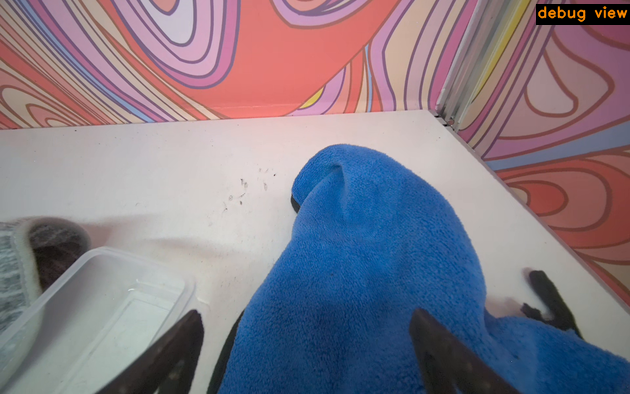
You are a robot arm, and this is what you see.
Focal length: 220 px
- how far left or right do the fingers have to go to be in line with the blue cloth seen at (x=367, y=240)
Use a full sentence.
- Compared with the fingertips, the blue cloth seen at (x=367, y=240) sits off to the side by 0.046 m right.
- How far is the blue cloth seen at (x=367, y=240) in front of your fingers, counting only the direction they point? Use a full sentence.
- The blue cloth seen at (x=367, y=240) lies ahead of the gripper tips, along the gripper axis, by 0.070 m.
